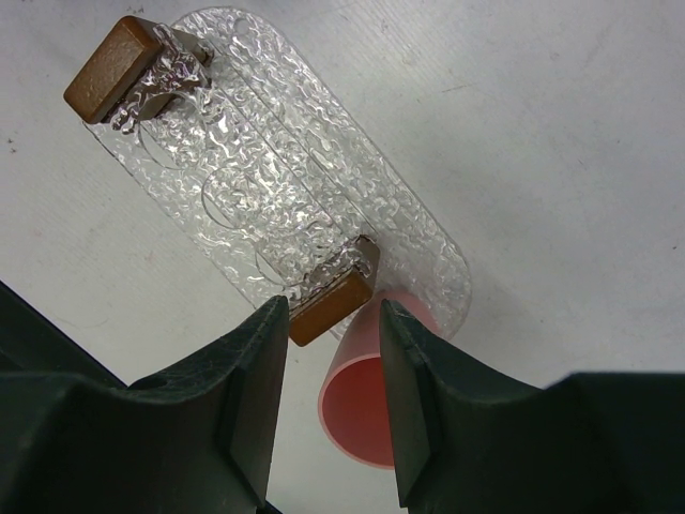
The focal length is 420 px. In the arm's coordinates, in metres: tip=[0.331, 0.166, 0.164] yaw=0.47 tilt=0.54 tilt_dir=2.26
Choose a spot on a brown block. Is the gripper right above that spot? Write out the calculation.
Brown block: at (350, 289)
Where the gripper would land: (364, 206)
Error right in the picture ≈ -0.002 m
Error up in the picture ≈ -0.028 m
Picture right, in the arm's axes = (cos(yaw), sin(yaw)) = (cos(0.47), sin(0.47)) = (0.892, 0.453)
Picture up, in the arm's axes = (-sin(yaw), cos(yaw)) = (-0.453, 0.892)
Move = error right × picture right + error up × picture up = -0.002 × (0.892, 0.453) + (-0.028) × (-0.453, 0.892) = (0.011, -0.026) m
Target = tip + move = (0.331, 0.166) + (0.011, -0.026) = (0.342, 0.140) m
Distance to move = √(0.011² + (-0.026)²) = 0.028 m
Lined up (within 0.02 m)? 0.028 ≥ 0.02, so no
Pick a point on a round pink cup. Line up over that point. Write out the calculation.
Round pink cup: at (353, 407)
Where the gripper would land: (364, 206)
Error right in the picture ≈ 0.001 m
Error up in the picture ≈ -0.106 m
Picture right, in the arm's axes = (cos(yaw), sin(yaw)) = (cos(0.47), sin(0.47)) = (0.892, 0.453)
Picture up, in the arm's axes = (-sin(yaw), cos(yaw)) = (-0.453, 0.892)
Move = error right × picture right + error up × picture up = 0.001 × (0.892, 0.453) + (-0.106) × (-0.453, 0.892) = (0.049, -0.094) m
Target = tip + move = (0.331, 0.166) + (0.049, -0.094) = (0.380, 0.072) m
Distance to move = √(0.049² + (-0.094)²) = 0.106 m
Lined up to begin with (within 0.02 m)? 0.106 ≥ 0.02, so no
